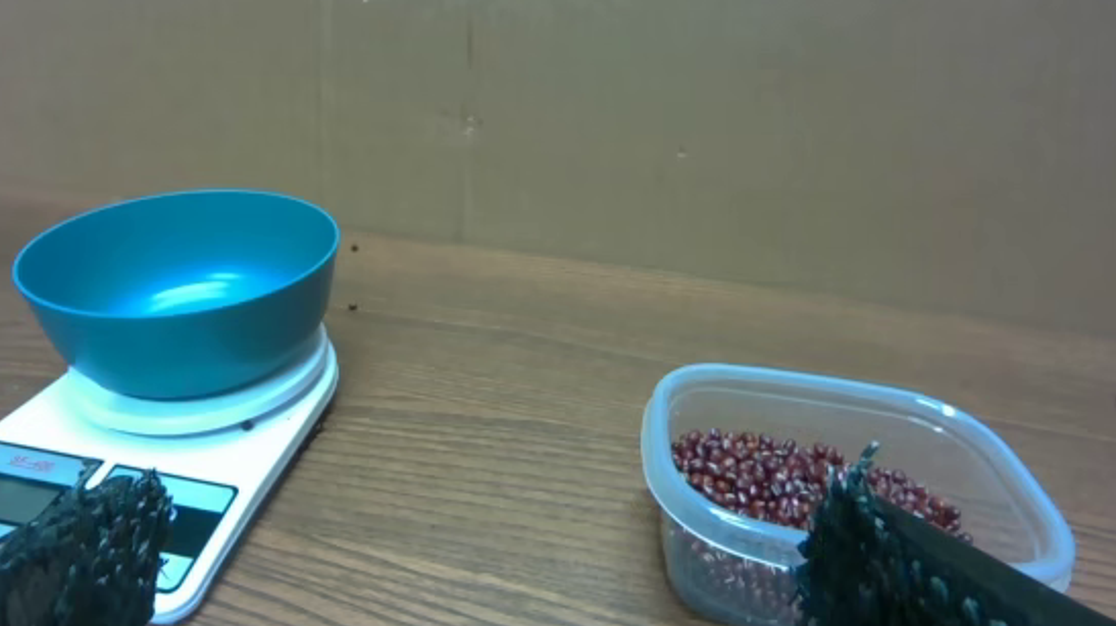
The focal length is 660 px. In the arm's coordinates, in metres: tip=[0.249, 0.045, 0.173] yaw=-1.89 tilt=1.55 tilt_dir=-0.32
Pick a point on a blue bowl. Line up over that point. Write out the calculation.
Blue bowl: at (176, 284)
Spot straight below the gripper: below the picture
Offset right in the picture: about -0.204 m
Offset up in the picture: about 0.317 m
Picture right, in the arm's axes = (cos(yaw), sin(yaw)) = (cos(-1.89), sin(-1.89)) = (-0.314, -0.949)
Picture up, in the arm's axes = (-sin(yaw), cos(yaw)) = (0.949, -0.314)
Move = offset right * picture right + offset up * picture up = -0.204 * (-0.314, -0.949) + 0.317 * (0.949, -0.314) = (0.365, 0.094) m
Target = tip + move = (0.249, 0.045) + (0.365, 0.094) = (0.614, 0.139) m
Distance to move = sqrt(0.365^2 + 0.094^2) = 0.377 m
Lined up to begin with (within 0.02 m)? 0.377 >= 0.02, so no
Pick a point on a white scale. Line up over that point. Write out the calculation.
White scale: at (221, 443)
Spot straight below the gripper: below the picture
Offset right in the picture: about -0.130 m
Offset up in the picture: about 0.194 m
Picture right, in the arm's axes = (cos(yaw), sin(yaw)) = (cos(-1.89), sin(-1.89)) = (-0.314, -0.949)
Picture up, in the arm's axes = (-sin(yaw), cos(yaw)) = (0.949, -0.314)
Move = offset right * picture right + offset up * picture up = -0.130 * (-0.314, -0.949) + 0.194 * (0.949, -0.314) = (0.225, 0.062) m
Target = tip + move = (0.249, 0.045) + (0.225, 0.062) = (0.474, 0.107) m
Distance to move = sqrt(0.225^2 + 0.062^2) = 0.233 m
Lined up to begin with (within 0.02 m)? 0.233 >= 0.02, so no
